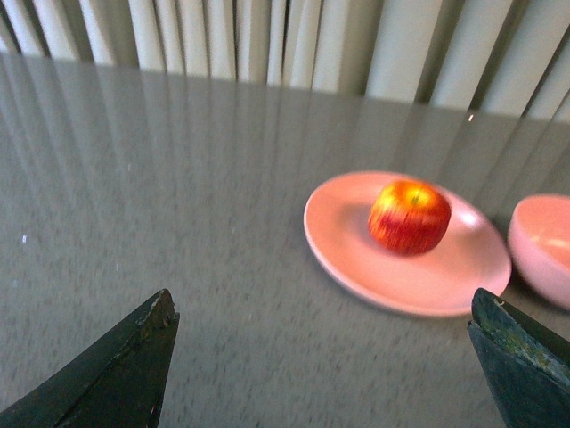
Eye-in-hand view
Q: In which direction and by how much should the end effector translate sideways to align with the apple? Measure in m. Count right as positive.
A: 0.099
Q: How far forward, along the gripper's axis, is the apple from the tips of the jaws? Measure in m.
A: 0.186
